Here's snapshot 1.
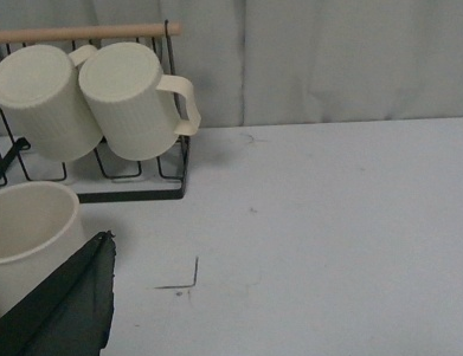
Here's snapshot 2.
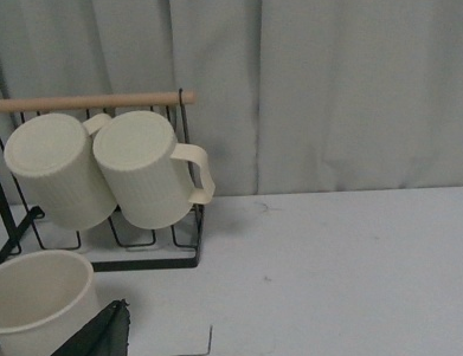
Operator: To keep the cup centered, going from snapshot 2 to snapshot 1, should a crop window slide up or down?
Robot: up
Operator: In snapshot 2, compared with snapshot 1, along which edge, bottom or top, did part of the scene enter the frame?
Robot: top
